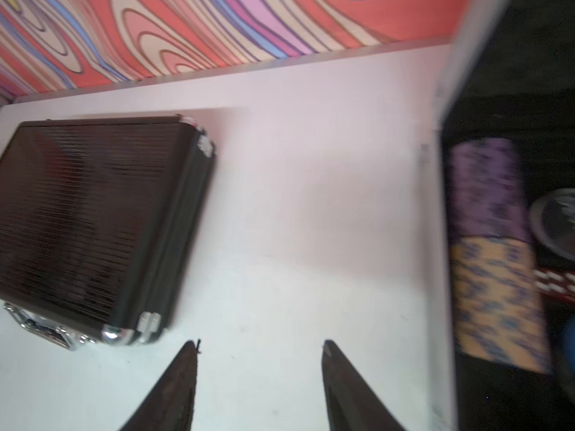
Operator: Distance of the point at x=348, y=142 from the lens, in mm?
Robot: 271 mm.
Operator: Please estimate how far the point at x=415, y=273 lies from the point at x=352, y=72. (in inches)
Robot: 9.0 in.
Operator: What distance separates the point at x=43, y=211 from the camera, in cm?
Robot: 23.5 cm.
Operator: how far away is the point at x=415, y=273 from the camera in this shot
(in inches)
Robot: 8.4 in.
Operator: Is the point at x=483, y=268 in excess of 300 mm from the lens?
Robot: No.
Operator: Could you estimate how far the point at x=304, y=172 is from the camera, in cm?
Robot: 26.7 cm.
